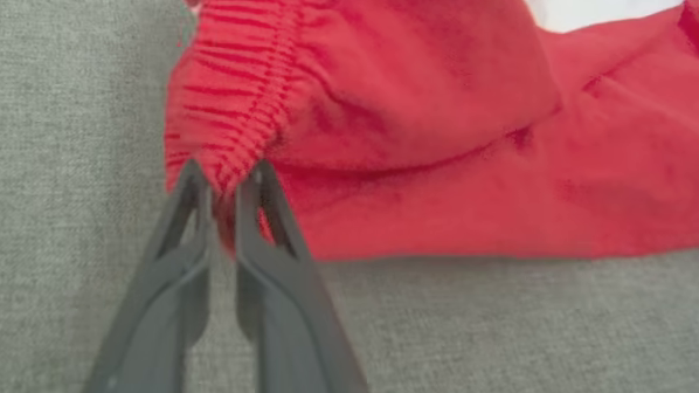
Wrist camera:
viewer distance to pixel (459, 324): 16.2 cm
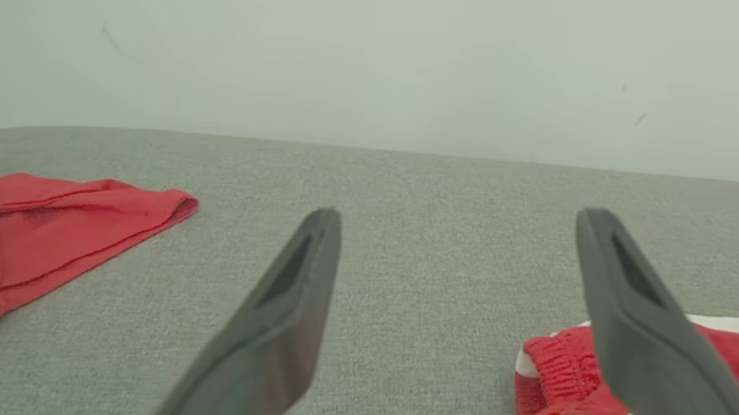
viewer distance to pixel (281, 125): 64.6 cm
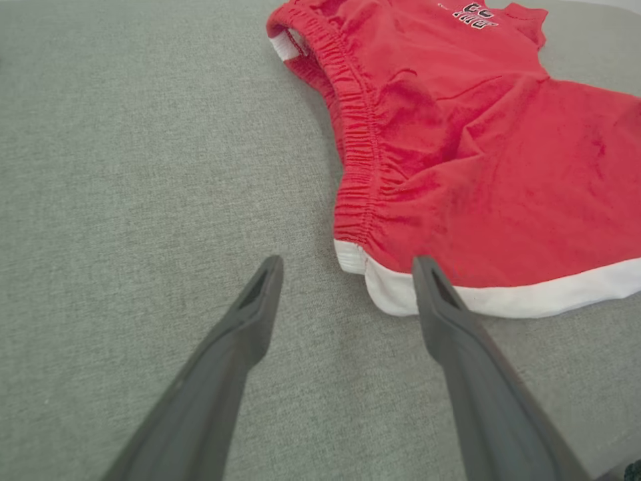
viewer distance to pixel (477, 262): 16.0 cm
